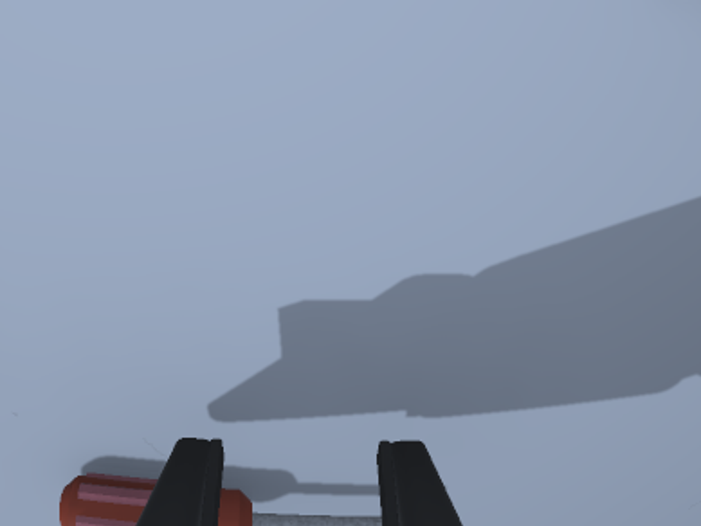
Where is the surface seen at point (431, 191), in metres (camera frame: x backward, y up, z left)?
(-0.083, 0.010, -0.011)

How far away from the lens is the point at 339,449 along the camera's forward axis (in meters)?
0.12

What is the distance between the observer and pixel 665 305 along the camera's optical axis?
103mm

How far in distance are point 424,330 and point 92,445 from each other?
76 millimetres

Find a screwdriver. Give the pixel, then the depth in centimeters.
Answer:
[123, 498], 11.8 centimeters

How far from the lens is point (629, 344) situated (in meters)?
0.11

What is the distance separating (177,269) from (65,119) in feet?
0.09

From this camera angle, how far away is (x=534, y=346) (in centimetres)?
10.7

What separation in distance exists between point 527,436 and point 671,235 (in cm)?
5.8

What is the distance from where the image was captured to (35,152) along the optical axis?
73 millimetres

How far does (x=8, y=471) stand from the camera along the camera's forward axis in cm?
12.6

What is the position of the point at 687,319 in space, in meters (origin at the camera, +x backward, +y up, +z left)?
(-0.106, -0.010, -0.067)

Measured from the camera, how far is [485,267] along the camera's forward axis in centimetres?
9.3

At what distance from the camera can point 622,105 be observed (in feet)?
0.25
